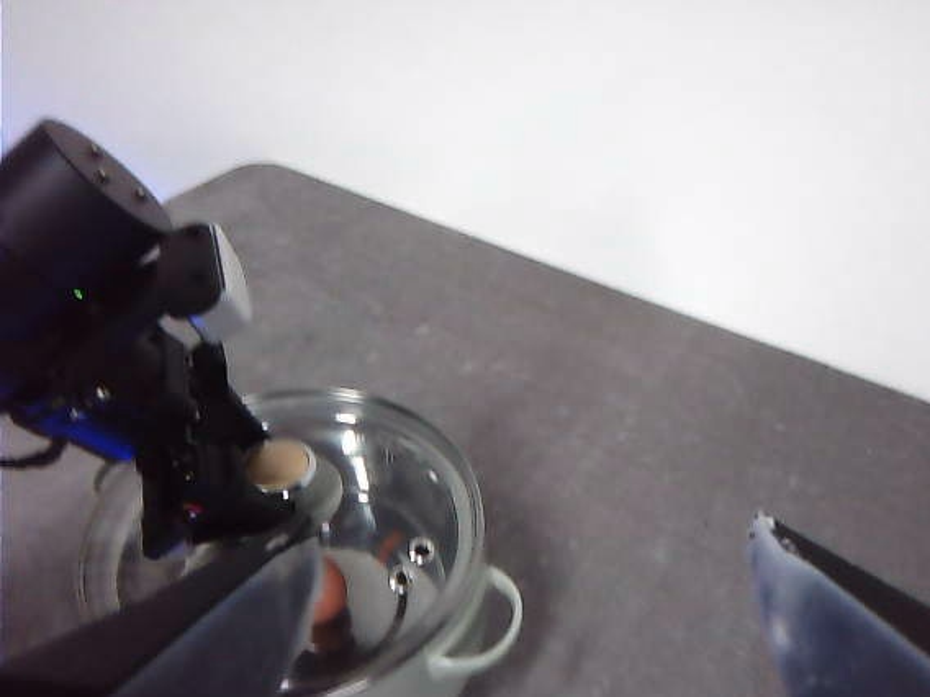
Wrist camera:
The separation between the fingertips and the lid located at (395, 494) measures 434 millimetres.
The gripper is lined up with the pot located at (369, 686) once it moves 89 millimetres left and 218 millimetres down.
The left-right offset of the brown egg located at (329, 604) with respect to the end effector is 139 millimetres left.
To point straight at the brown egg located at (329, 604), the robot's hand shifts in its camera picture down.
